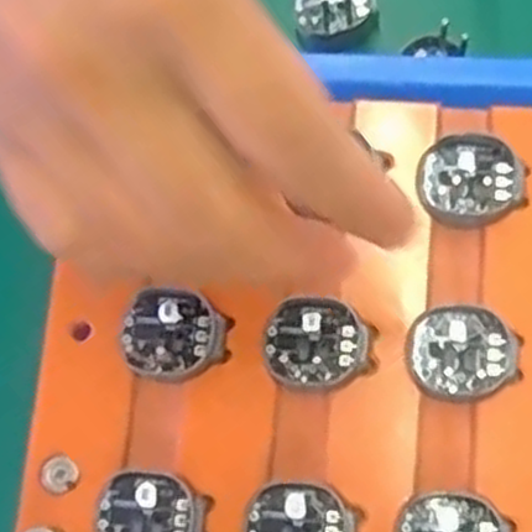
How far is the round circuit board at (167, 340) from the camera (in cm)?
25.6
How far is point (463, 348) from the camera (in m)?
0.246
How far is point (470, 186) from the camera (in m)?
0.258
